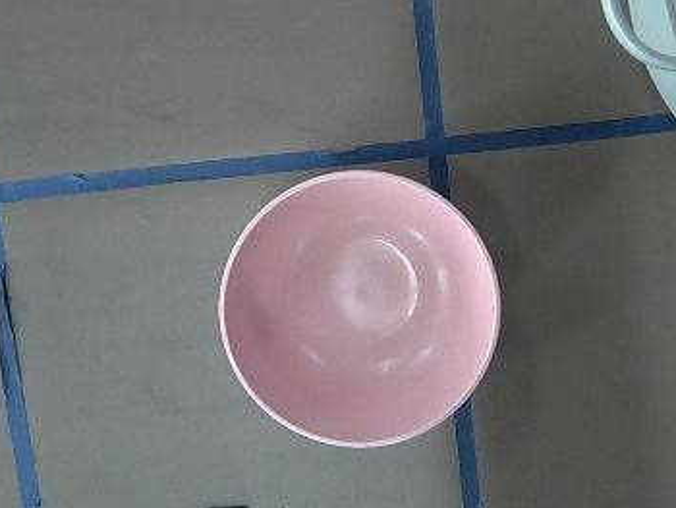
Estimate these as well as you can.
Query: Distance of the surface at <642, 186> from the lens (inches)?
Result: 18.1 in
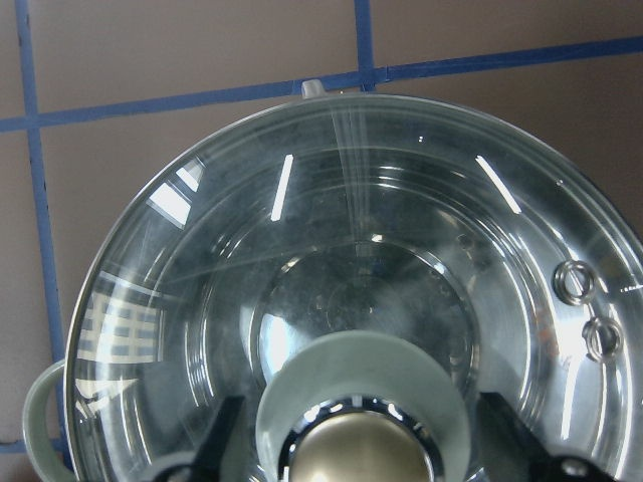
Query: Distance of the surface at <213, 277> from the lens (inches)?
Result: 9.2 in
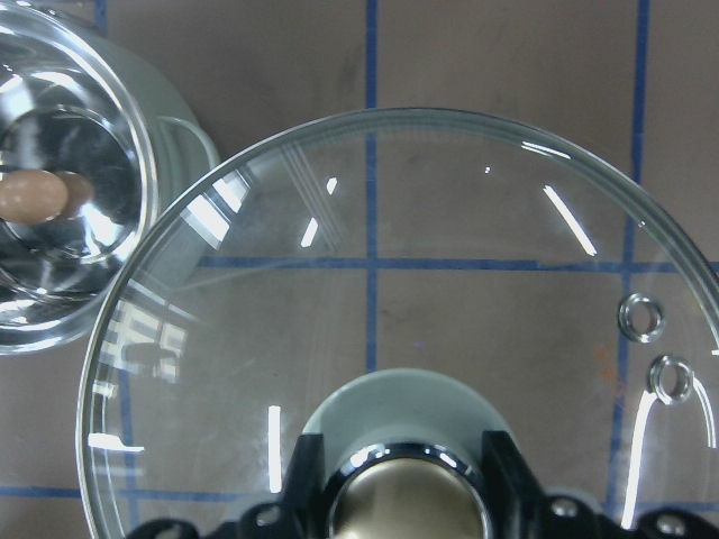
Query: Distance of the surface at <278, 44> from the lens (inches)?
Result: 17.9 in
